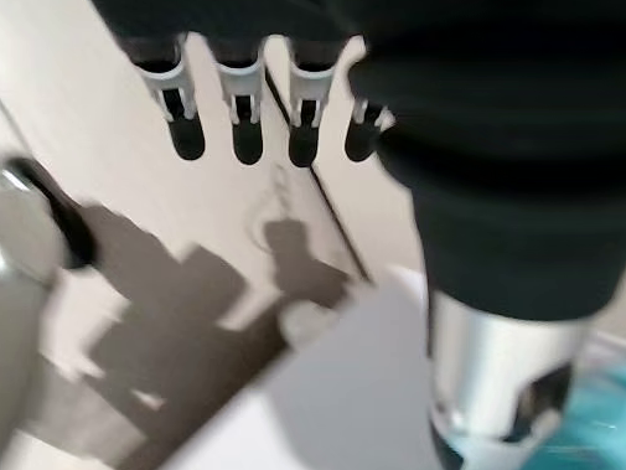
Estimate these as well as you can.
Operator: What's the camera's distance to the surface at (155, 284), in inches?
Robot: 24.6 inches
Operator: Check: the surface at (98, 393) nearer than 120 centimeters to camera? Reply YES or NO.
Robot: YES
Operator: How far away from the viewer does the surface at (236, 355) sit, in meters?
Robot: 0.682 meters
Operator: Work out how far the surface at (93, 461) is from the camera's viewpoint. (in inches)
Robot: 22.6 inches
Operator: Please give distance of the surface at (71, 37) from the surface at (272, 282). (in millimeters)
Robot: 482 millimeters
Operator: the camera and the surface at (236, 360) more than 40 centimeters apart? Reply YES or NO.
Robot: YES
